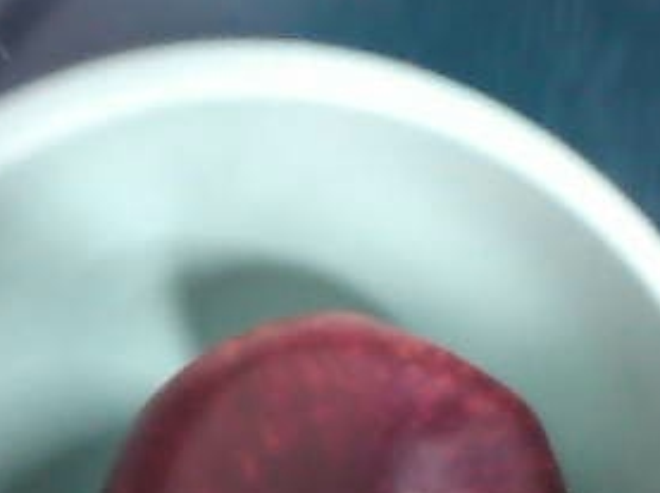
The spot at (72, 422) is how far from the camera?
0.177 meters or so.

depth from camera for the spot at (268, 379)
Roughly 0.119 meters from the viewpoint.

How far from the camera would you say the spot at (558, 210) is?
Depth: 0.145 meters.

What's the z-distance of the spot at (187, 282) from the camera?
0.177 meters.

Tell me the distance from the camera to the spot at (110, 98).
Estimated at 0.144 meters.

When you look at this photo, can you tell me which of the two, the spot at (253, 341) or the spot at (151, 206), is positioned farther away from the camera that took it?
The spot at (151, 206) is further.

Estimate, in the real 3D scene, the distance from the spot at (110, 98) to the spot at (72, 422).
About 0.060 meters, straight-line.

The spot at (268, 379) is how far from the spot at (253, 341)?
Roughly 0.007 meters.

